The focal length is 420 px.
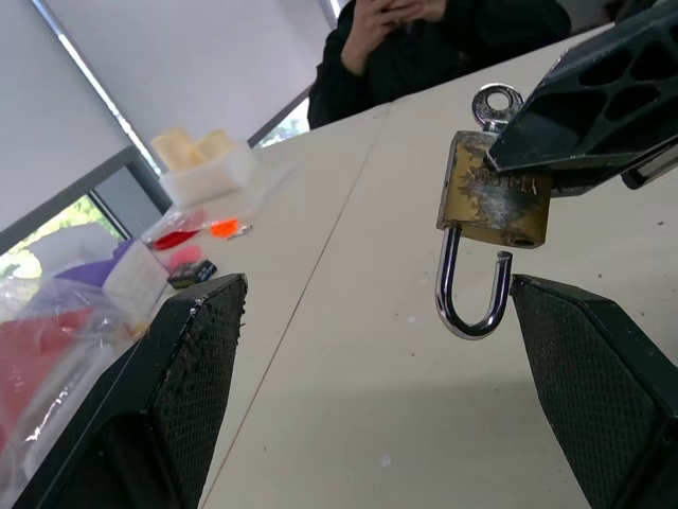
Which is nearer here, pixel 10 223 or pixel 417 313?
pixel 417 313

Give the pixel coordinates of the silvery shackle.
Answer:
[471, 302]

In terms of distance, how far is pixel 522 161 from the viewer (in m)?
0.093

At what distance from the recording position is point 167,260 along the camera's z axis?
0.487 metres

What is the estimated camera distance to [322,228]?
16.21 inches

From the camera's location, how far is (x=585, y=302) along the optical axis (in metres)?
0.076

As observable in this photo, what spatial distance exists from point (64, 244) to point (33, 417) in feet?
0.625

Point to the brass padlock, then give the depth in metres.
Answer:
[493,197], 0.096 metres

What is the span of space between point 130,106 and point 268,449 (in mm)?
882

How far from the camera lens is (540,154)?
9.2cm

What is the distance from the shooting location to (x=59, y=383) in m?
0.276

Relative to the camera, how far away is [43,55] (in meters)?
0.768

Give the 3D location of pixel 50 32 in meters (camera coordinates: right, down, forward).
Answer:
(-0.548, -0.426, 0.783)

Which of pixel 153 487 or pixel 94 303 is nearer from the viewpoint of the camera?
pixel 153 487

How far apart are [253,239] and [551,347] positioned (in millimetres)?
400

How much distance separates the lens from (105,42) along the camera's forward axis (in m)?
0.853

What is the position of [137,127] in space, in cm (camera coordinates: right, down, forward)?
(-43.4, -27.7, 89.3)

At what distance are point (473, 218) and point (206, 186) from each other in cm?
57.9

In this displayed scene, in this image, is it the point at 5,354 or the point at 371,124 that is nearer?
the point at 5,354
